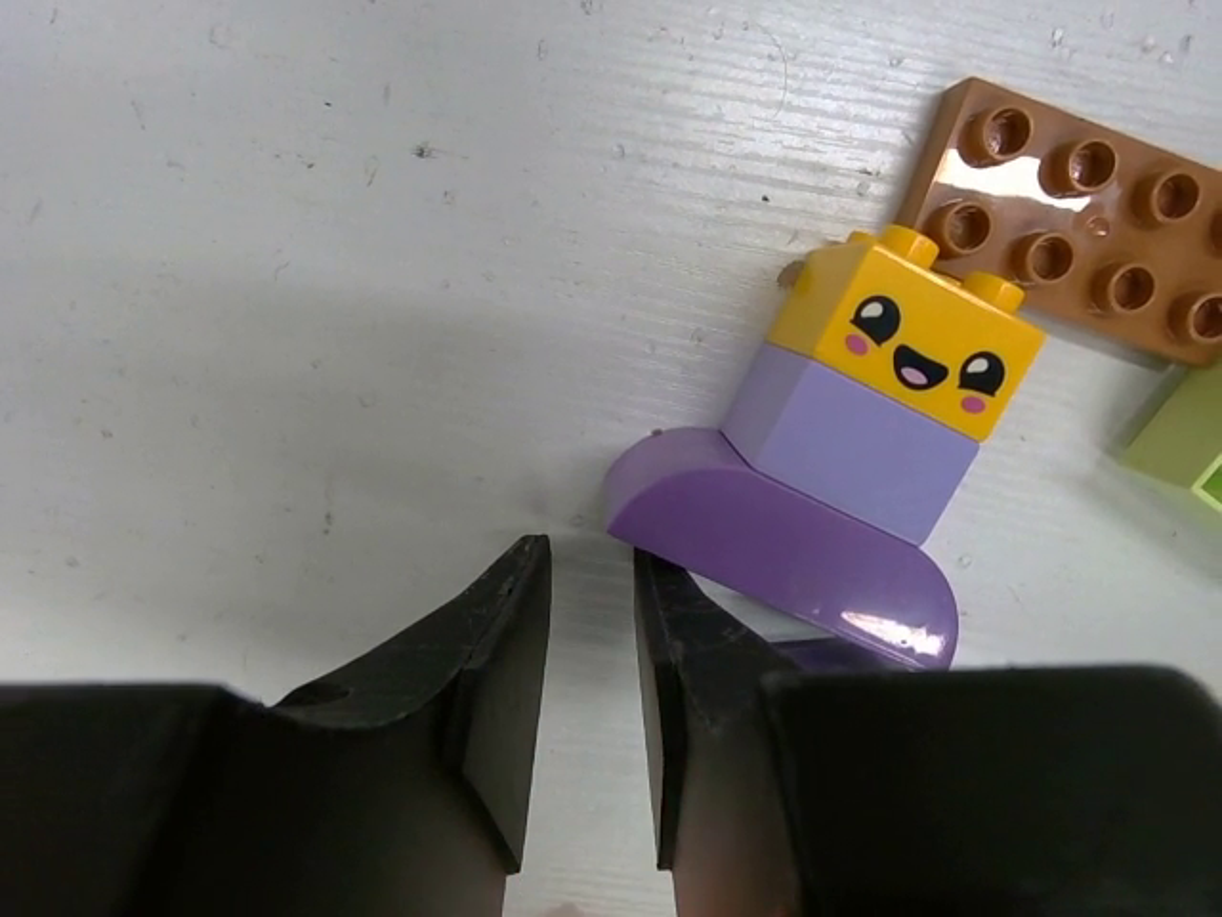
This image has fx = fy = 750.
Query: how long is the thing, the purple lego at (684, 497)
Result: 2.5 inches.
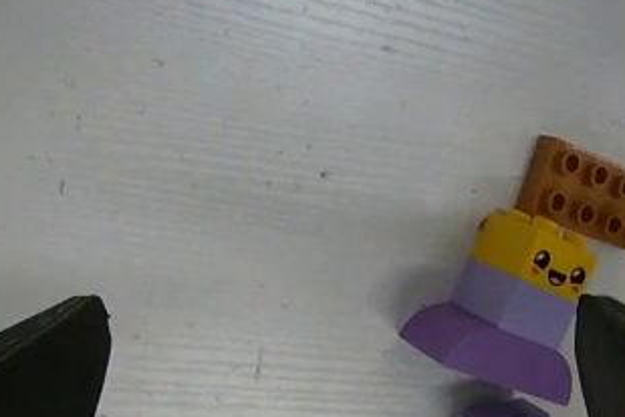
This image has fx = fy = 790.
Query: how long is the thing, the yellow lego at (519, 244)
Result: 1.8 inches.
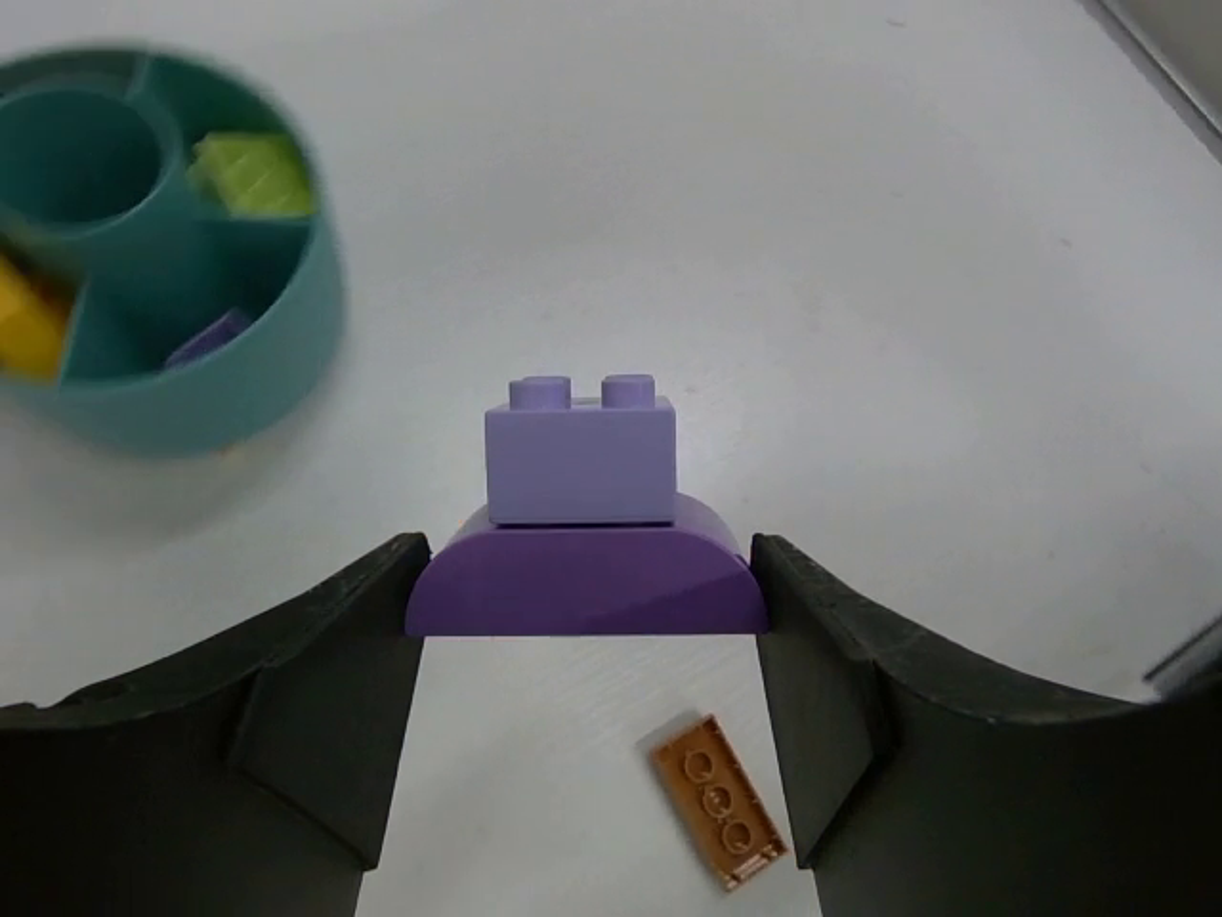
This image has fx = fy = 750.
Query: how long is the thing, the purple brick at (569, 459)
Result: 1.2 inches.
